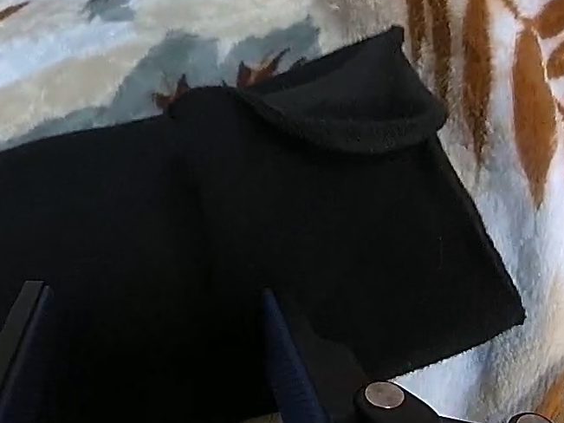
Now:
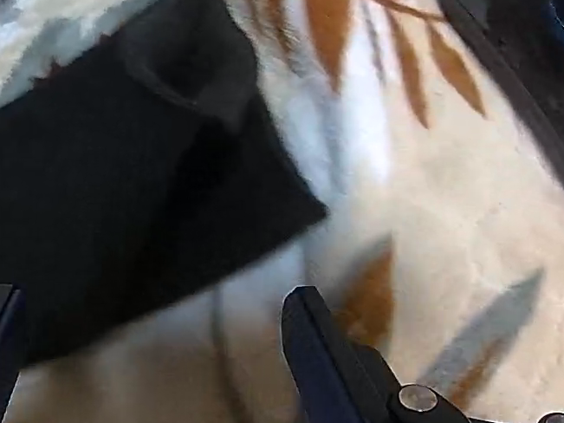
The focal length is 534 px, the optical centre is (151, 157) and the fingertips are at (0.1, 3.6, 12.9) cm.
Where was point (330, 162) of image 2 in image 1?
[519, 267]
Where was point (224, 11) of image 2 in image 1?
[419, 83]
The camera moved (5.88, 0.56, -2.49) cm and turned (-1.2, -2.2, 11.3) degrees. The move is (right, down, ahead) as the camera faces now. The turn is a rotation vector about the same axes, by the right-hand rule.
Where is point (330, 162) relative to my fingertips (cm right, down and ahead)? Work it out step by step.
Same point in image 1: (519, 267)
Lens distortion: too large to triangulate
Depth by eye: about 13.5 cm
Right of the camera: about 4.7 cm
Down from the camera: about 0.1 cm
From the fingertips = (right, down, depth) - fingertips = (4.7, 0.1, 13.5) - (0.1, 3.6, 12.9) = (4.6, -3.5, 0.6) cm
Is that point where the fingertips would close? no
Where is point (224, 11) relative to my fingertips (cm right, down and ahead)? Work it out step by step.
Same point in image 1: (419, 83)
Lens distortion: too large to triangulate
Depth by eye: about 17.8 cm
Right of the camera = (x - centre x) * depth / focal length = (224 - 151) * 17.8 / 534 = 2.4 cm
Down from the camera = (y - centre y) * depth / focal length = (11 - 157) * 17.8 / 534 = -4.9 cm
From the fingertips = (right, down, depth) - fingertips = (2.4, -4.9, 17.8) - (0.1, 3.6, 12.9) = (2.3, -8.5, 4.9) cm
Is that point where the fingertips would close? no
